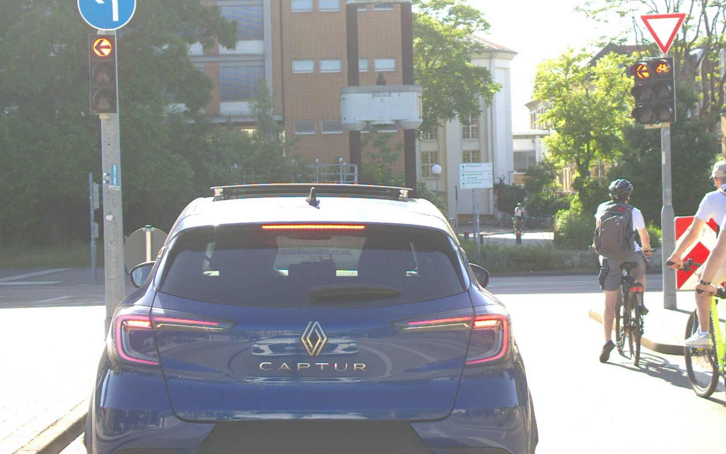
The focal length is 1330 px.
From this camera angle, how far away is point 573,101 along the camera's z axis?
79.0m

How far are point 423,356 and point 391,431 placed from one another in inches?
11.5

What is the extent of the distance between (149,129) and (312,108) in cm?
2781

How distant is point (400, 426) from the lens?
4.86m

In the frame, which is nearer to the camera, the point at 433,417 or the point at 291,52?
the point at 433,417

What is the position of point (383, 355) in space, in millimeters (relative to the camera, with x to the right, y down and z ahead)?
(74, 468, 4881)

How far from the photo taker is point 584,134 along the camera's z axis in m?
76.8

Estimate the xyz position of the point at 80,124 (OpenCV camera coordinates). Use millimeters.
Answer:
(-10912, -3958, 51589)

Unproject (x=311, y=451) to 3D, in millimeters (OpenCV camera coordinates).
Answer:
(-189, 817, 4894)

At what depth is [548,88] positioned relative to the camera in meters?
79.4

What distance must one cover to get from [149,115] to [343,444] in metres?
48.5

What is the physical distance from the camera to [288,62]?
3125 inches

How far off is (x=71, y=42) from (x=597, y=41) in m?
31.5

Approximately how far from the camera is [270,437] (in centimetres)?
485

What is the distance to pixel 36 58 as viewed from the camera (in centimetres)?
5145

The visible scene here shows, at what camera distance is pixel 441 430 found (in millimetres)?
4873

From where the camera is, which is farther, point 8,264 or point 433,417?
point 8,264

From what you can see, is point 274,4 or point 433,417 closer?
point 433,417

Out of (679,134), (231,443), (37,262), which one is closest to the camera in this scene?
(231,443)

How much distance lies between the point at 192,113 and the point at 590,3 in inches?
837

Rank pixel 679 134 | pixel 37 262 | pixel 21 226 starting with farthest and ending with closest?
pixel 21 226 > pixel 37 262 > pixel 679 134

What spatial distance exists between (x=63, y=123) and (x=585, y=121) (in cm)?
3374

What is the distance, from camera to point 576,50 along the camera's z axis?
79.5m
